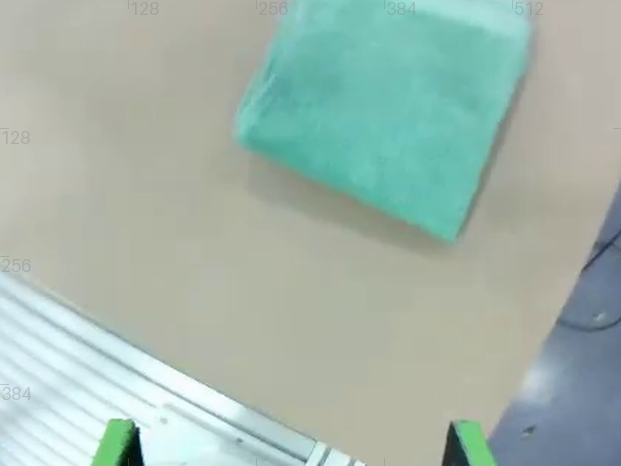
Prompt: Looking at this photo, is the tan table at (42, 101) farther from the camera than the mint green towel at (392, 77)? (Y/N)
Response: Y.

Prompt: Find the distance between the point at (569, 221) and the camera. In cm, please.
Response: ~36.1 centimetres.

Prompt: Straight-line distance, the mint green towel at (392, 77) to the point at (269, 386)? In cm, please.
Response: ~25.2 centimetres.

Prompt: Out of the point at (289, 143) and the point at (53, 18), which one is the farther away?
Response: The point at (53, 18).

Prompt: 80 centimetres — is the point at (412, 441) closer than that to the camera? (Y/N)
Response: Y.

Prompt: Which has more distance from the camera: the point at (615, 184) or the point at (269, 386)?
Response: The point at (269, 386).

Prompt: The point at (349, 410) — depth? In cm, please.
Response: ~40.3 centimetres.

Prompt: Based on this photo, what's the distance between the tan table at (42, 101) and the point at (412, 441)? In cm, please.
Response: ~43.7 centimetres.

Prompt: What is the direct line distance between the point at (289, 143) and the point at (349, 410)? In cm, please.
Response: ~20.8 centimetres.

